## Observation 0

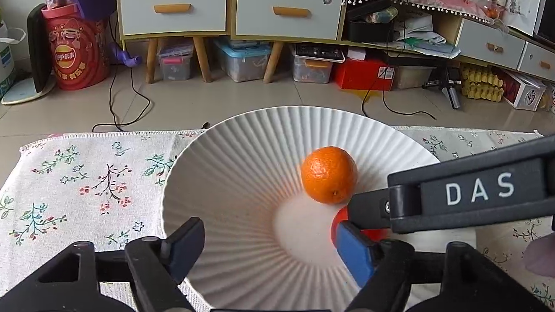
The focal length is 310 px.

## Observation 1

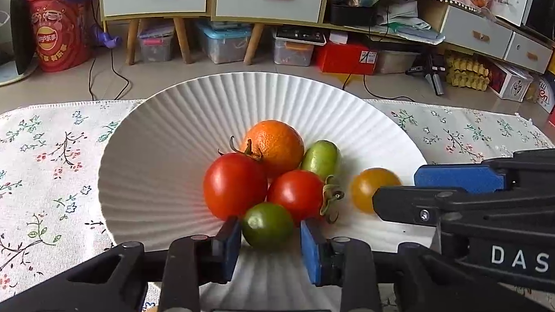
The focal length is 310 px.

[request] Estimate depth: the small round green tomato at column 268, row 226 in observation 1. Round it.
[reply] 15 cm
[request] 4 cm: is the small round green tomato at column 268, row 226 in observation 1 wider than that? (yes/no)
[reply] No
